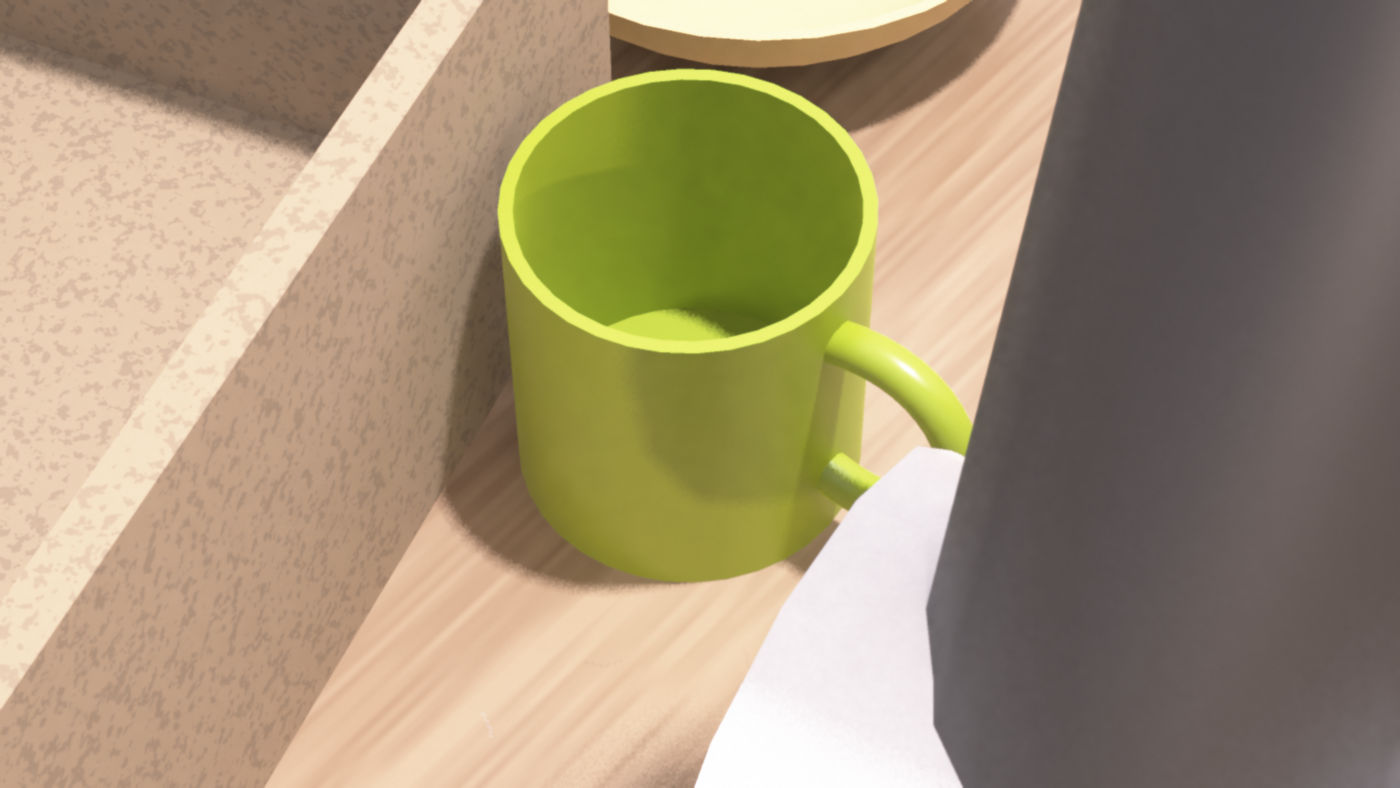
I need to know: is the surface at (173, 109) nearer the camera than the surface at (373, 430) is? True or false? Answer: false
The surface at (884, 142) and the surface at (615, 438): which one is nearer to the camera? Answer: the surface at (615, 438)
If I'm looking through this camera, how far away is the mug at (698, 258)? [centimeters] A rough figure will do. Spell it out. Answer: sixty-five centimetres
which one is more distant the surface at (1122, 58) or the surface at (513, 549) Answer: the surface at (513, 549)
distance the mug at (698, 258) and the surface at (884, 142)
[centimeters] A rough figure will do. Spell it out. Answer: eight centimetres
